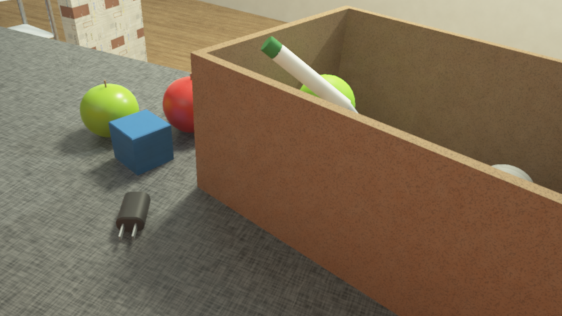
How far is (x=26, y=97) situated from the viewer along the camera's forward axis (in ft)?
2.159

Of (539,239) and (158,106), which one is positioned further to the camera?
(158,106)

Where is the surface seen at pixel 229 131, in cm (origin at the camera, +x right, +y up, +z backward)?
(-5.3, 2.7, -42.1)

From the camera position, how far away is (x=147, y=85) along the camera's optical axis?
72.5cm

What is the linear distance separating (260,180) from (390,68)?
11.50 inches

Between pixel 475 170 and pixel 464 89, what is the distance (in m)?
0.307

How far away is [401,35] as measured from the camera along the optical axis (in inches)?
22.28

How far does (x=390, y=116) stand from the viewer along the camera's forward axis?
0.628m

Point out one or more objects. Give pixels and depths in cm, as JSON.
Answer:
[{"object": "plug", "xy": [133, 212], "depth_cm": 42.8}, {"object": "block", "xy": [141, 141], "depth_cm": 49.4}, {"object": "marker", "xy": [304, 74], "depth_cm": 42.1}]

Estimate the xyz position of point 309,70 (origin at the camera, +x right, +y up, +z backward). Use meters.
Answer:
(0.029, 0.090, -0.423)

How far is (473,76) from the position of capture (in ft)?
1.734

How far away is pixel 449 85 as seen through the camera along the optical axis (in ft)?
1.813

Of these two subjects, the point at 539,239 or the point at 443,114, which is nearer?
the point at 539,239

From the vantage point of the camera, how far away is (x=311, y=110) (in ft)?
1.119

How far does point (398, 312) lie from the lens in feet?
1.224

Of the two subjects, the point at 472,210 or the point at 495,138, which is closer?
the point at 472,210

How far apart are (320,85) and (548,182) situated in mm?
328

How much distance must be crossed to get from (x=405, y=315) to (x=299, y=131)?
188 millimetres
